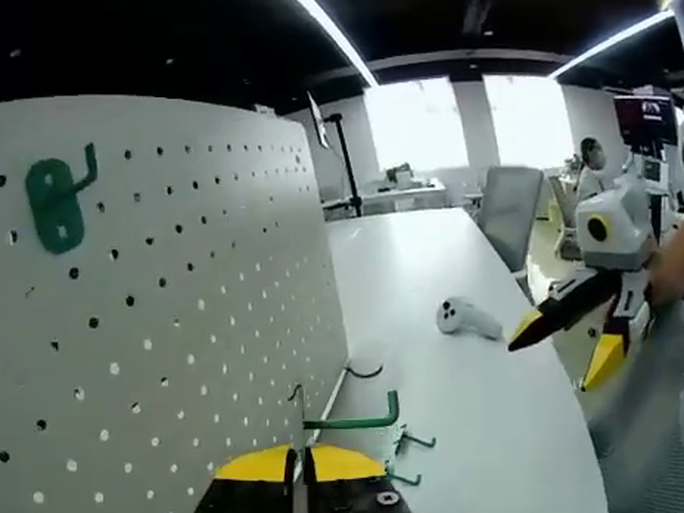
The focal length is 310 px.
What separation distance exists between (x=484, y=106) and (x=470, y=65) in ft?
2.696

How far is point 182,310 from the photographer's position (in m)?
0.170

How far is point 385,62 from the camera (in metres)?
4.260

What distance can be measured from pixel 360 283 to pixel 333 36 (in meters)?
3.132

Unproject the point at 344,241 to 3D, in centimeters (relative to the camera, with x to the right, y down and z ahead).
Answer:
(1.0, -6.9, 139.8)

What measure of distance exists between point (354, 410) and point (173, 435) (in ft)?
0.932

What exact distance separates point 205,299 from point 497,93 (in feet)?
20.742

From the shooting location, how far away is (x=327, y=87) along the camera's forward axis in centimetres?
500.7

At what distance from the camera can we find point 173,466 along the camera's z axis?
13.7 cm

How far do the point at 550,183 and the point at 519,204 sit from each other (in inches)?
180.28

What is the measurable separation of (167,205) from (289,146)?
0.693 feet

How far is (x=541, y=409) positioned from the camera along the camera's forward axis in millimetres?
306

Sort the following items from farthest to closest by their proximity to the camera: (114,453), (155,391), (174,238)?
1. (174,238)
2. (155,391)
3. (114,453)

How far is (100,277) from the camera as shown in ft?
0.384

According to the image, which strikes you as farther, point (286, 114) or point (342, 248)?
point (286, 114)

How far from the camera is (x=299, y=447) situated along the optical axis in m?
0.299

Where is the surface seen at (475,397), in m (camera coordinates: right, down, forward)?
(0.186, 0.178, 0.360)

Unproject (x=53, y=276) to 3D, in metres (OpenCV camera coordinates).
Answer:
(-0.122, 0.003, 0.091)

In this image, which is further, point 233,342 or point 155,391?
point 233,342

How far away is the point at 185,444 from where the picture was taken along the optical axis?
5.89 inches

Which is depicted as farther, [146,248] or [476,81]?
[476,81]

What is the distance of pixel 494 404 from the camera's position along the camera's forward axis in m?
0.339

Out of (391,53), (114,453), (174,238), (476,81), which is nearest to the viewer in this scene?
(114,453)
